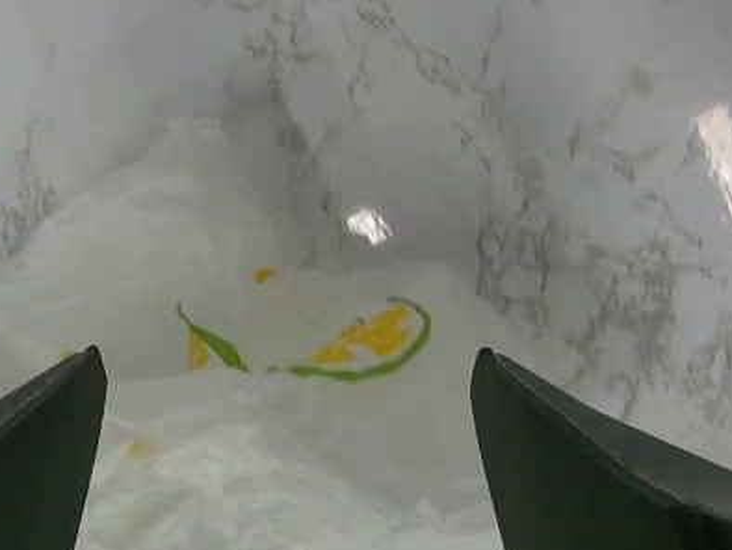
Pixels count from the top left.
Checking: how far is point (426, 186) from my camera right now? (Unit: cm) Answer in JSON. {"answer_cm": 29.5}
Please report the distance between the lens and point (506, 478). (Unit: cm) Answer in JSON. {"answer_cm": 13.2}
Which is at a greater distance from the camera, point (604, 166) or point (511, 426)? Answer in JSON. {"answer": "point (604, 166)"}
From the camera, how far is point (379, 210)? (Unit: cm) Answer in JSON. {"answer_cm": 30.3}
